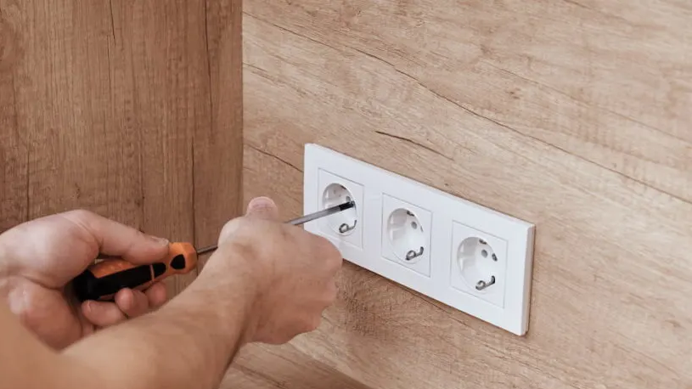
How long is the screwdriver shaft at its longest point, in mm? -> 116mm.
